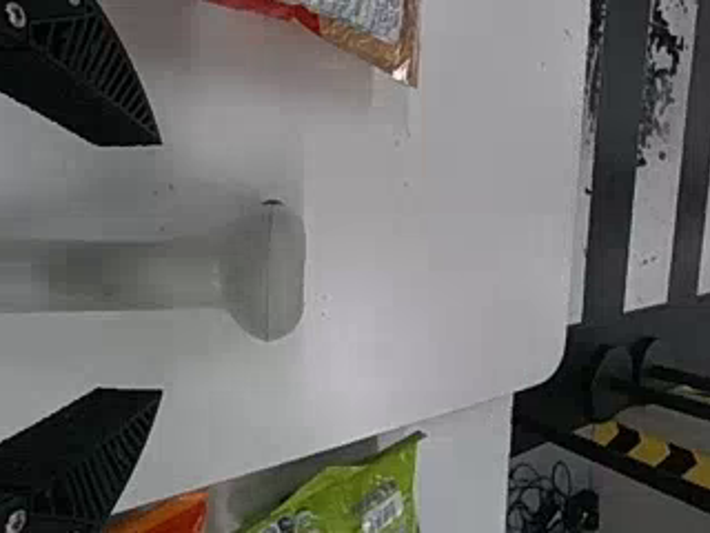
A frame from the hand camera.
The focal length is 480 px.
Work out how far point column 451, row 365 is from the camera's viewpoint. 39.4 cm.
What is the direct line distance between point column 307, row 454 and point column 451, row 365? 13.9 cm.
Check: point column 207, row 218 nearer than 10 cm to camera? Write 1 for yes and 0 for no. 0
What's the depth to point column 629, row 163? 199.7 cm.
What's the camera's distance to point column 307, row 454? 32.1 cm.
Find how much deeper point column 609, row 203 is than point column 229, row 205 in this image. 167.3 cm.
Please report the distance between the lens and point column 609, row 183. 192.6 cm.
